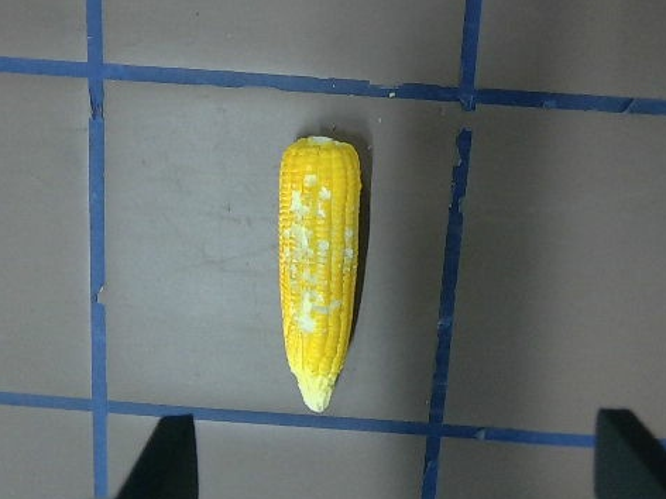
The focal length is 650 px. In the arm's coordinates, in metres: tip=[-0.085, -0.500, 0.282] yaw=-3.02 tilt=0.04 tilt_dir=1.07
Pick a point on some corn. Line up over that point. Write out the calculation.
Corn: pixel (322, 169)
Spot straight below the gripper: (369, 206)
Gap right in the picture ≈ -0.031 m
Gap up in the picture ≈ 0.034 m
Picture right, in the arm's axes = (cos(yaw), sin(yaw)) = (cos(-3.02), sin(-3.02)) = (-0.993, -0.121)
Picture up, in the arm's axes = (-sin(yaw), cos(yaw)) = (0.121, -0.993)
Move = gap right × picture right + gap up × picture up = -0.031 × (-0.993, -0.121) + 0.034 × (0.121, -0.993) = (0.035, -0.030) m
New position = tip + move = (-0.085, -0.500) + (0.035, -0.030) = (-0.050, -0.530) m
Distance to move = √(0.035² + (-0.030)²) = 0.046 m
Lined up before the move (within 0.02 m)? 0.046 ≥ 0.02, so no
